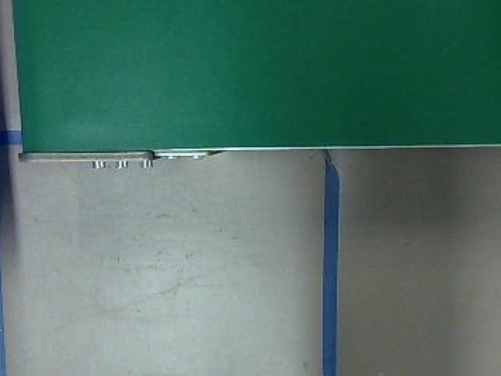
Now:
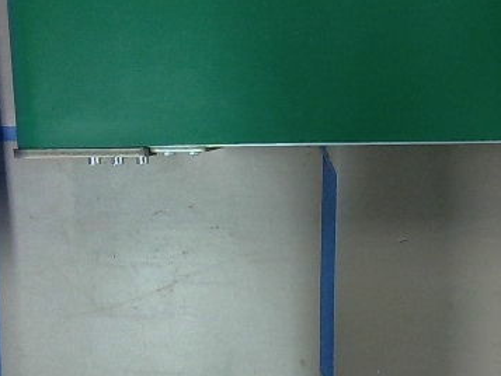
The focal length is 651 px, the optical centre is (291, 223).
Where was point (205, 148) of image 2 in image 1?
[209, 151]
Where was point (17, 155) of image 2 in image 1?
[22, 158]
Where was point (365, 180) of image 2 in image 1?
[367, 183]
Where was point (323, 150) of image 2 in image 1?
[325, 154]
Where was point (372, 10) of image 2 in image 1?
[374, 15]
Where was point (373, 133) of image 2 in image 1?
[376, 137]
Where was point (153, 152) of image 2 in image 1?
[157, 156]
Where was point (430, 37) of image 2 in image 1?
[431, 41]
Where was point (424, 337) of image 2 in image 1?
[426, 339]
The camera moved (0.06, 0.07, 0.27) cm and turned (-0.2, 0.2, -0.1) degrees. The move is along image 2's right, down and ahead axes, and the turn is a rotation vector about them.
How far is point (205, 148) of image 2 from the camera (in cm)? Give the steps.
Same point in image 1: (209, 151)
Lens distortion: small
Without the rotation = (209, 151) rotated by (0.2, -0.2, 0.1) degrees = (207, 149)
Parallax in x = 207 − 205 = 2 px, too small to triangulate
Estimated depth ≈ 38.0 cm
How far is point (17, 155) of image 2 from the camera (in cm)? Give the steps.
Same point in image 1: (22, 158)
Lens distortion: small
Without the rotation = (22, 158) rotated by (0.2, -0.2, 0.1) degrees = (19, 155)
Parallax in x = 19 − 17 = 2 px, too small to triangulate
Estimated depth ≈ 37.7 cm
